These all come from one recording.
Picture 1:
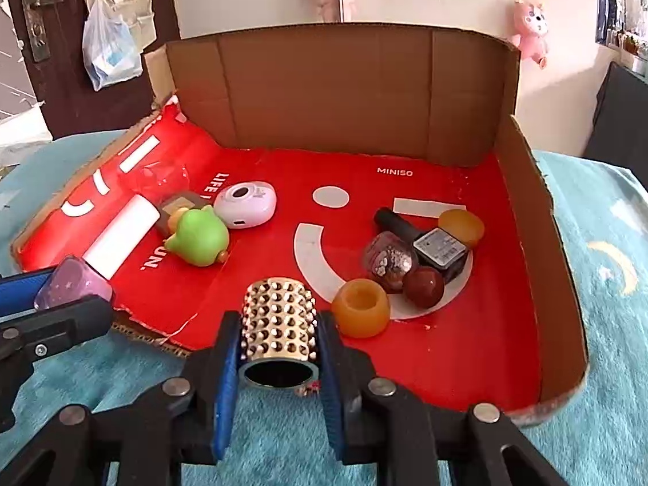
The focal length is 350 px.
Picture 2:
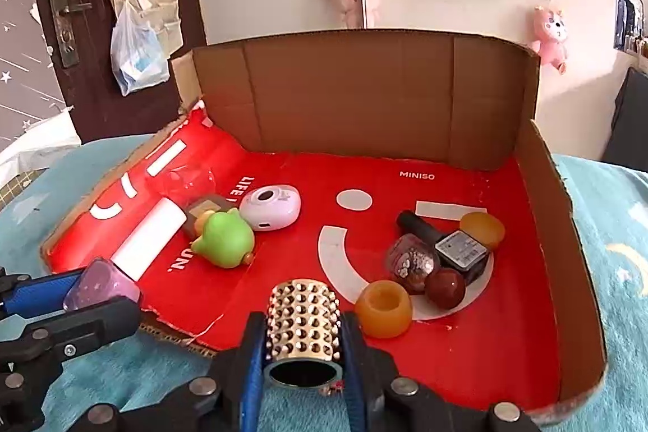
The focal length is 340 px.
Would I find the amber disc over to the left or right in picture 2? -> right
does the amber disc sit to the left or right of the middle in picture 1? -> right
